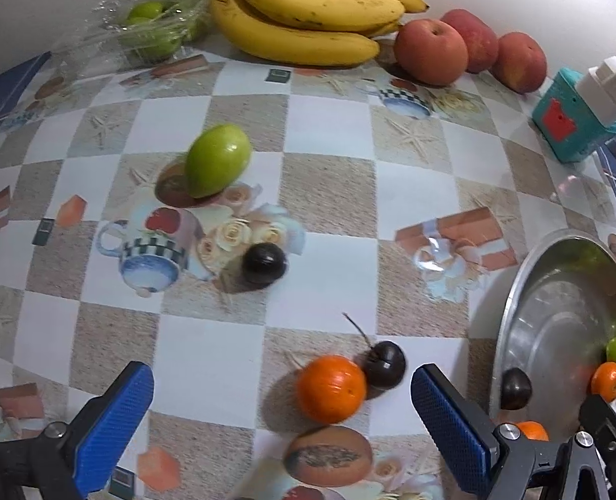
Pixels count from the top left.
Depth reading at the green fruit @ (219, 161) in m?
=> ~0.180 metres.
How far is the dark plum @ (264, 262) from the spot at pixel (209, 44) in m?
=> ~0.274 metres.
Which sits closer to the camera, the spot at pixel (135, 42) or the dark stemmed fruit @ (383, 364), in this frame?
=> The dark stemmed fruit @ (383, 364).
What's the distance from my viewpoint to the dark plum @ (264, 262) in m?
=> ~0.169 metres.
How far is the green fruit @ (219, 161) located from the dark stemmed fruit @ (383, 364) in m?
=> ~0.152 metres.
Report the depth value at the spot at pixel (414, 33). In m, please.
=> ~0.226 metres.
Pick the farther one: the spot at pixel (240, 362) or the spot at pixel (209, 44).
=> The spot at pixel (209, 44).
